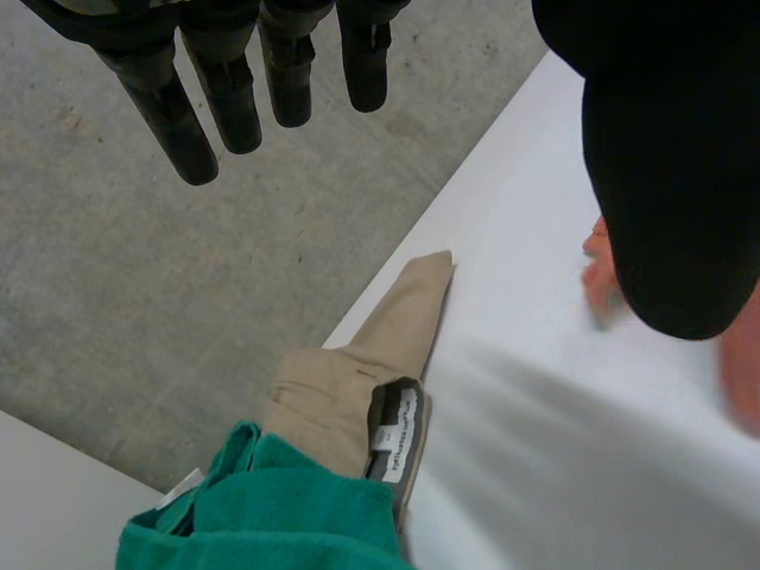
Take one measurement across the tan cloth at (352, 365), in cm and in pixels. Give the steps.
Physical size ≈ 19.8 cm
Edges: (303, 451), (414, 259)
Size in pixels = √((414 − 303)² + (451 − 259)²) = 222 px
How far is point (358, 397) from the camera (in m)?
0.347
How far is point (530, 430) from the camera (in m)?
0.263
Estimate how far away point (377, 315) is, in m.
0.451
